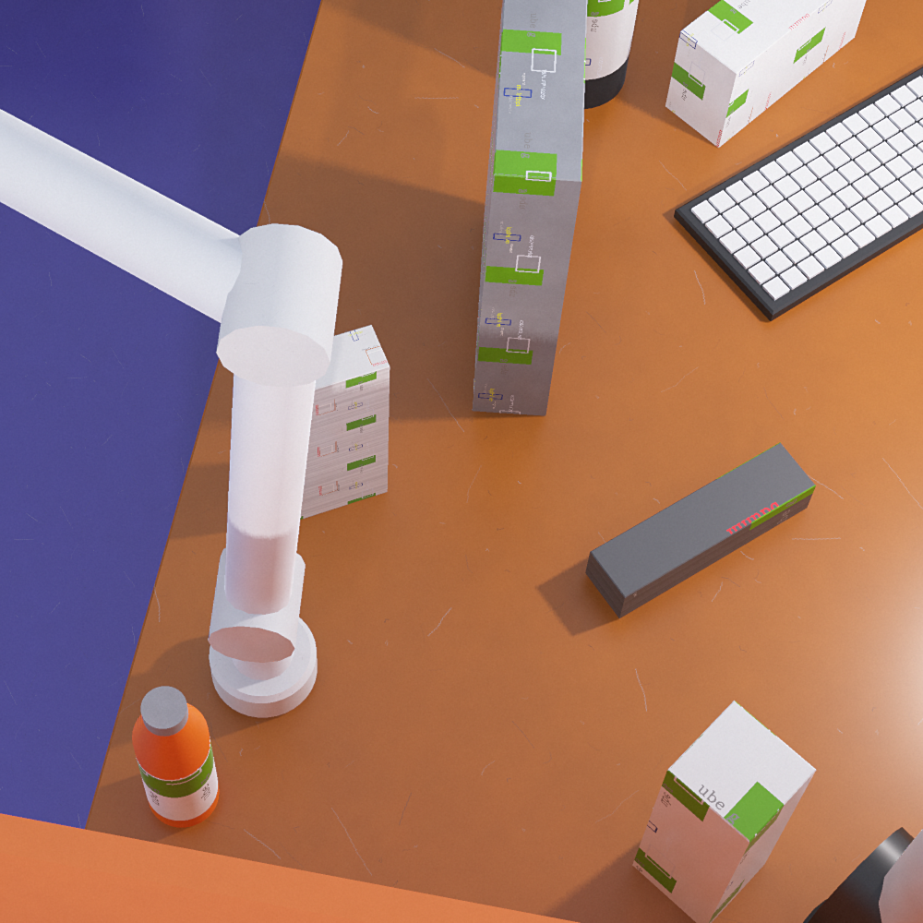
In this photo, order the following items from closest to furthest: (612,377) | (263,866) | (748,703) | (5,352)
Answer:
(263,866) → (748,703) → (612,377) → (5,352)

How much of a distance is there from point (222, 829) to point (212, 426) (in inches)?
13.19

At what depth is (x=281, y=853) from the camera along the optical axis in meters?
1.425

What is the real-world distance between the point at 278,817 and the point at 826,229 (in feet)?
2.241

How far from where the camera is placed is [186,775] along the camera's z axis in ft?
4.422

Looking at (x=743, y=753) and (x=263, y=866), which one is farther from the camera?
(x=743, y=753)

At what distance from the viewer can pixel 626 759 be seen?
1471 millimetres

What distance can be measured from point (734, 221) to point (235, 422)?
67.7 cm

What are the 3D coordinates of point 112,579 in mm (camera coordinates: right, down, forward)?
(-422, 142, 2415)

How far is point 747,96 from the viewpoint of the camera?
1.722 metres

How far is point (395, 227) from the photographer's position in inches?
66.87

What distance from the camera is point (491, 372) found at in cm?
155.9

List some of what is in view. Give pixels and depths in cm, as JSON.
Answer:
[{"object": "bottle", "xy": [175, 759], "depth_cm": 132.7}]

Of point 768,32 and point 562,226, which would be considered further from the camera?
point 768,32

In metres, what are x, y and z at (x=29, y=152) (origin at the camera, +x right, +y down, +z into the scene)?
(-0.239, -0.171, 1.104)

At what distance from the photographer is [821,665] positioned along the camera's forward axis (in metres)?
1.515

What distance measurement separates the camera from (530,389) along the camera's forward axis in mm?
1579

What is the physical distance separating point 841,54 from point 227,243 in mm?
921
